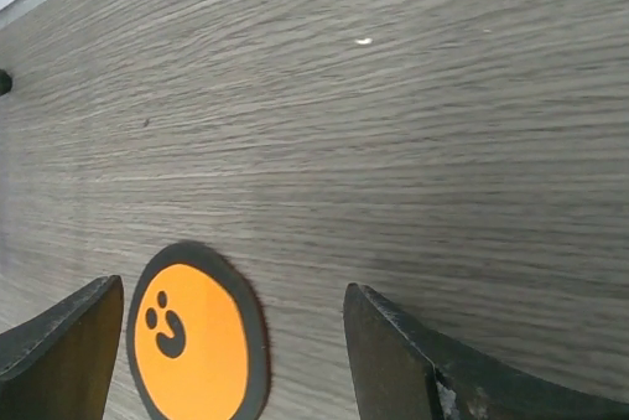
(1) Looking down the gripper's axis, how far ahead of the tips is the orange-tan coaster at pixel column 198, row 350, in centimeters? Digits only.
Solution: 1.6
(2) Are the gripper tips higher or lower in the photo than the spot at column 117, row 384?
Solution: higher
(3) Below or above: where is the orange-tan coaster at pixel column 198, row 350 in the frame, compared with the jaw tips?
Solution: below
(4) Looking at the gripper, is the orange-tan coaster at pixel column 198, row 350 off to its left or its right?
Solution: left
